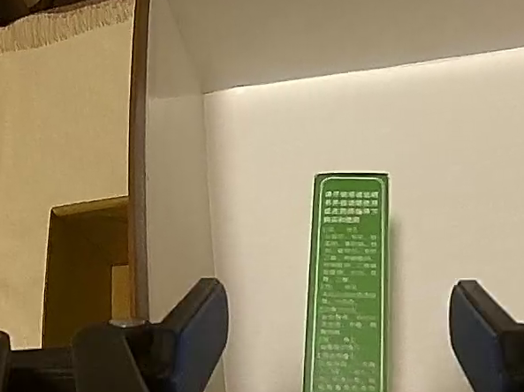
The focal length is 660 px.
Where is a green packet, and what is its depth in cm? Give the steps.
Pixel: (347, 279)
Edge pixels: (307, 318), (387, 319)
Apparent size = √((387 − 307)² + (319 − 318)²) = 80 px
Real size ≈ 3.0 cm
Distance = focal length × real size ÷ apparent size = 660 × 3.0 ÷ 80 = 24.8 cm
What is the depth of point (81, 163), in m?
0.67
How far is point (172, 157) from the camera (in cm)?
26.1
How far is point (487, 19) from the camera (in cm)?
34.0
